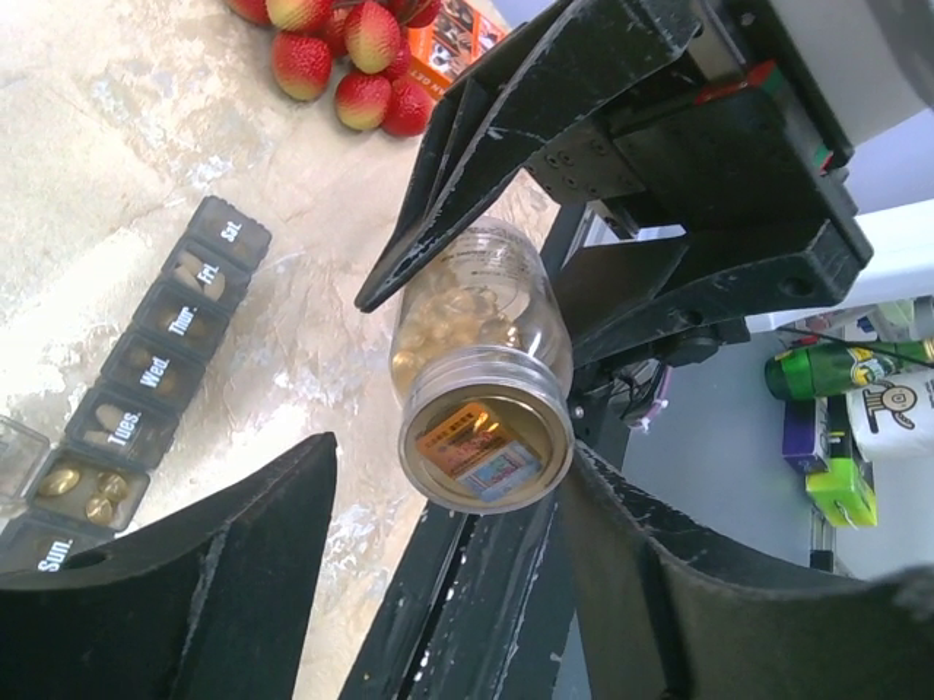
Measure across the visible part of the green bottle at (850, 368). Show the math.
True size ≈ 5.4 cm
Edges: (847, 345), (853, 388)
Apparent size = √((853 - 847)² + (388 - 345)²) = 43 px
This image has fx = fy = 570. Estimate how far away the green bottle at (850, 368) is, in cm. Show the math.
Distance = focal length × true size / apparent size = 570 × 5.4 / 43 = 71.6 cm
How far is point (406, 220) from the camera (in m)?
0.186
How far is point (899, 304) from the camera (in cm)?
73.6
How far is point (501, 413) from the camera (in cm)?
12.3
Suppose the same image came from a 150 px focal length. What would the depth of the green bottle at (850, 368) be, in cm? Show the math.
Distance = focal length × true size / apparent size = 150 × 5.4 / 43 = 18.8 cm
